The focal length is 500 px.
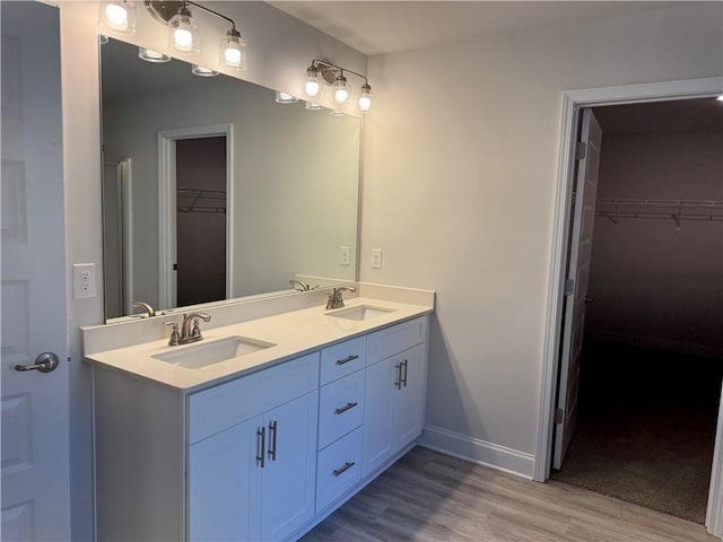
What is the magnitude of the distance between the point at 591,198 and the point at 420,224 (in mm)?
1050

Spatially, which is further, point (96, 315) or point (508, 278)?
point (508, 278)

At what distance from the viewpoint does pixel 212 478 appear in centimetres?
168

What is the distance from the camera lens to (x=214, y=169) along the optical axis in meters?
2.38

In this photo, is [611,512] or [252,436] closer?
[252,436]

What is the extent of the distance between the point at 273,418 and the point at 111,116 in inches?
50.1

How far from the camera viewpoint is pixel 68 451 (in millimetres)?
1755

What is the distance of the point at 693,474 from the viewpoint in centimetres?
285

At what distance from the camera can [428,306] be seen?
10.0ft

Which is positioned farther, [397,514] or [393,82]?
[393,82]

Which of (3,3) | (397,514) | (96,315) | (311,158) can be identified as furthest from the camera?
(311,158)

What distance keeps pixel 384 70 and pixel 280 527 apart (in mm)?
2565

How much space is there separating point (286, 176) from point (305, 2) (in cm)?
87

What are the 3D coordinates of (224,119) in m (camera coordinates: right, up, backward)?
(-0.65, 0.71, -2.36)

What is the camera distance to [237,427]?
1761 mm

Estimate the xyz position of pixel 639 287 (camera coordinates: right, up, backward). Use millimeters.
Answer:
(3116, -183, -5621)

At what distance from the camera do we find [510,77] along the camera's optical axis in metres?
2.72

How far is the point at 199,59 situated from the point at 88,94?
0.55 m

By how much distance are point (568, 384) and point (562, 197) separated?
111cm

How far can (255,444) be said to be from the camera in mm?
1839

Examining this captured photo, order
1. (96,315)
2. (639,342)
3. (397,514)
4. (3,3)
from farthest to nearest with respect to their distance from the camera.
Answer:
1. (639,342)
2. (397,514)
3. (96,315)
4. (3,3)

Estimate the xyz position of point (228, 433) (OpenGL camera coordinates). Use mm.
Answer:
(-456, -557, -1726)

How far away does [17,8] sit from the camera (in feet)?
4.93
